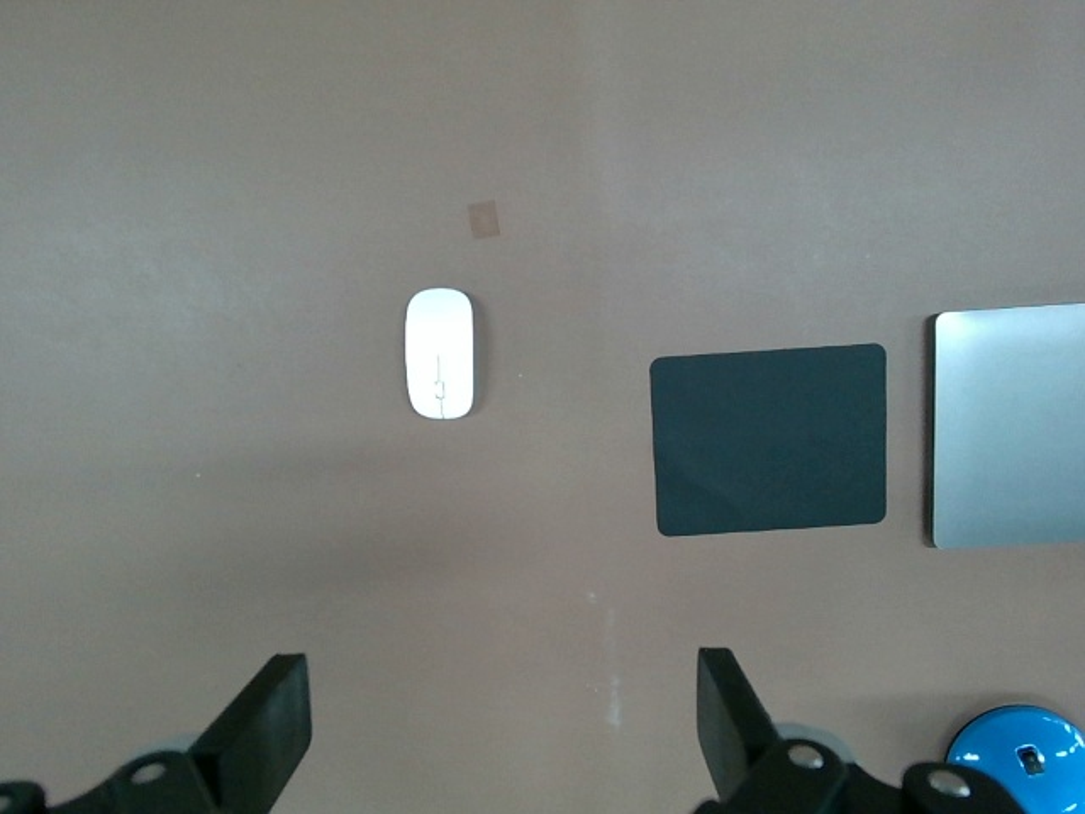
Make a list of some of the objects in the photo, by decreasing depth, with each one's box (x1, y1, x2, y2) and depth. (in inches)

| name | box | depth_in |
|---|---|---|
| blue round device | [946, 705, 1085, 814] | 23.6 |
| black mouse pad | [651, 344, 887, 536] | 23.0 |
| silver laptop | [932, 304, 1085, 548] | 22.6 |
| white computer mouse | [405, 288, 475, 419] | 22.4 |

